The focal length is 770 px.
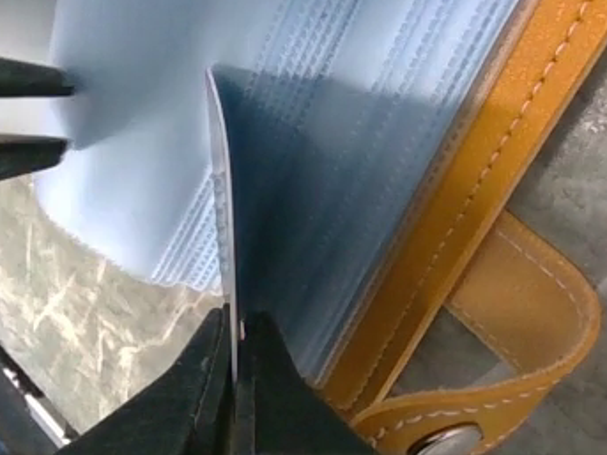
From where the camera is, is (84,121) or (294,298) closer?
(294,298)

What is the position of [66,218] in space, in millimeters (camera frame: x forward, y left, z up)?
(171, 54, 2)

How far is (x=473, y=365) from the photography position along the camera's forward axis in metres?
0.129

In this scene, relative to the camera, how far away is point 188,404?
0.310 feet

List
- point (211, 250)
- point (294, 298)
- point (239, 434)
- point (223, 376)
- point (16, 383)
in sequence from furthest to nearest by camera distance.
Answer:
point (16, 383), point (211, 250), point (294, 298), point (223, 376), point (239, 434)

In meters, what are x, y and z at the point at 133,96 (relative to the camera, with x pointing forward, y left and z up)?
(0.149, 0.033, 0.026)

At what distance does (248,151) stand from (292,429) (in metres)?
0.061

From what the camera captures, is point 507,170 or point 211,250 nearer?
point 507,170

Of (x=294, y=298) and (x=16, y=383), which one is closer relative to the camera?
(x=294, y=298)

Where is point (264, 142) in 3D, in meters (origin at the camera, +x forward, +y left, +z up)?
(0.132, 0.007, 0.015)

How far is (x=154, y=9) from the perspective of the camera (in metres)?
0.137

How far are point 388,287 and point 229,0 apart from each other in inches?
2.12

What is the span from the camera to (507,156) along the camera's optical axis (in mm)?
105

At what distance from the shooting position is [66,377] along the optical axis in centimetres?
26.2

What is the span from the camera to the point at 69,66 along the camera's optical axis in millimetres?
156

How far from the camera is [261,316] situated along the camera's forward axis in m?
0.139

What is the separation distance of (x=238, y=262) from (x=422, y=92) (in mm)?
51

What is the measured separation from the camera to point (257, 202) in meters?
0.138

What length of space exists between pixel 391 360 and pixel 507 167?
0.136 ft

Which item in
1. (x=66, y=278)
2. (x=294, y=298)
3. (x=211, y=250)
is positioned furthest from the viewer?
(x=66, y=278)

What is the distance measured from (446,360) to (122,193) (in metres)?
0.074

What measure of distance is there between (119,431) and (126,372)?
0.477ft

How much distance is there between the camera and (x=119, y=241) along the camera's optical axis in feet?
0.540
